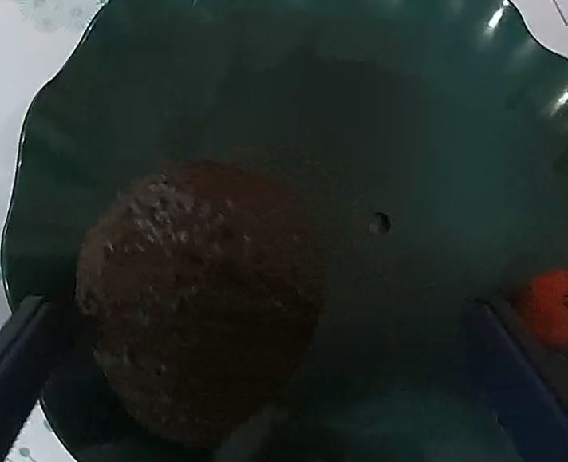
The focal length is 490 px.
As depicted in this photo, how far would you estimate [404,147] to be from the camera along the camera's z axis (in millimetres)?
181

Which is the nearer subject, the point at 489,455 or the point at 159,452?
the point at 159,452

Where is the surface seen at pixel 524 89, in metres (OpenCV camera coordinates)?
(0.109, -0.060, 0.195)

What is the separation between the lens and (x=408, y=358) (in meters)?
0.160

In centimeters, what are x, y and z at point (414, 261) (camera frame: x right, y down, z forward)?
(4.6, 1.1, 16.9)

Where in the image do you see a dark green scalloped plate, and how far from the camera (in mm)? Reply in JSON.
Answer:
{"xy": [342, 40], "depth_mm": 186}

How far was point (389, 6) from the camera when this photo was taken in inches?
7.46

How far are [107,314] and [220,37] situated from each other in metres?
0.113

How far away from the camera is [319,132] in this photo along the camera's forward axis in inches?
6.87

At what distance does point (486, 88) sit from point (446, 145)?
38 millimetres

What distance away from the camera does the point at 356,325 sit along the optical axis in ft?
0.523

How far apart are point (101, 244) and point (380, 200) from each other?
4.05 inches

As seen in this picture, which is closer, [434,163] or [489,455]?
[489,455]

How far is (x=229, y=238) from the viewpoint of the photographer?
10.3 centimetres

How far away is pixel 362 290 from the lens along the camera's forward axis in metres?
0.163

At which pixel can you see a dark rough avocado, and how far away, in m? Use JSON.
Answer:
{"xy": [195, 303], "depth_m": 0.105}

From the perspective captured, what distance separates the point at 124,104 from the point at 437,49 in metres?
0.131

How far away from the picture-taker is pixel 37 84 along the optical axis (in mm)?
165

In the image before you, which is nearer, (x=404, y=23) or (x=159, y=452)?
(x=159, y=452)
